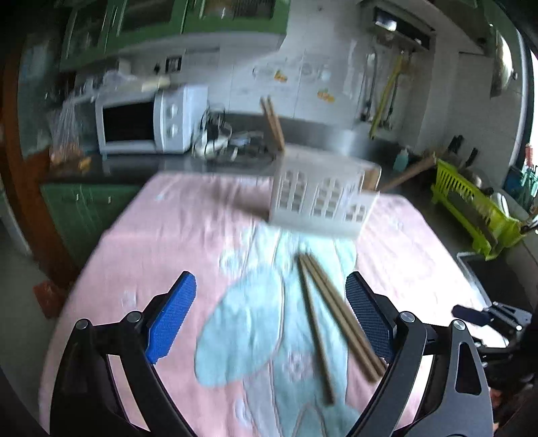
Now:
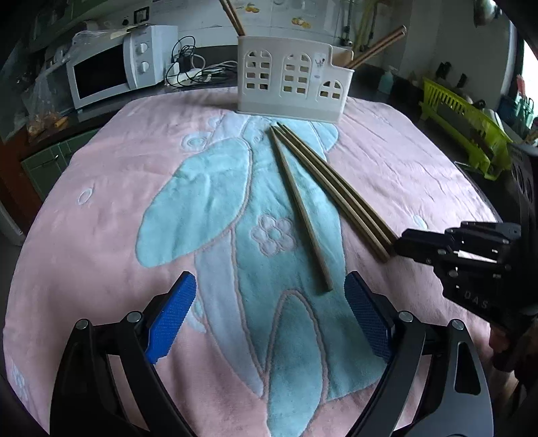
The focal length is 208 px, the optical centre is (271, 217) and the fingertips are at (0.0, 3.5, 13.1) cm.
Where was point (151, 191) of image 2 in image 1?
[199, 317]
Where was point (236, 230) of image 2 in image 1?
[273, 364]
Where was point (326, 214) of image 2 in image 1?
[338, 350]
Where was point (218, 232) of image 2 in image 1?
[260, 365]
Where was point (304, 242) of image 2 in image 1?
[320, 369]
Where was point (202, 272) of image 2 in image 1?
[250, 392]
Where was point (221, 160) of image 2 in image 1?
[258, 294]
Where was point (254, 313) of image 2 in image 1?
[284, 419]
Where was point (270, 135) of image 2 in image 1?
[299, 264]
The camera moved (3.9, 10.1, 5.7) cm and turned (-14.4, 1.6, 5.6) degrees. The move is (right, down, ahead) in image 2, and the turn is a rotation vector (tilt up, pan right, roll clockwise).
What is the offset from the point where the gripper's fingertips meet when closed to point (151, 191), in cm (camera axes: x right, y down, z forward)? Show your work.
In image 1: (199, 317)
Lens distortion: too large to triangulate
Estimated depth ≈ 18.8 cm
Right of the camera ≈ -12.4 cm
Down from the camera ≈ -2.7 cm
From the fingertips = (right, down, depth) − fingertips = (-12.4, -2.7, 18.8) − (0.0, 3.5, 13.1) = (-12.4, -6.2, 5.7) cm
Would the fingertips close on that exact spot? no
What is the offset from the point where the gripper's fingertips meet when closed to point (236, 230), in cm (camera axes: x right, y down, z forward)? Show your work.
In image 1: (273, 364)
Lens distortion: too large to triangulate
Estimated depth ≈ 16.9 cm
Right of the camera = (x − centre x) × depth ÷ focal length = (236 − 271) × 16.9 ÷ 208 = -2.8 cm
Down from the camera = (y − centre y) × depth ÷ focal length = (230 − 217) × 16.9 ÷ 208 = 1.1 cm
From the fingertips = (right, down, depth) − fingertips = (-2.8, 1.1, 16.9) − (0.0, 3.5, 13.1) = (-2.8, -2.4, 3.8) cm
Would the fingertips close on that exact spot? no
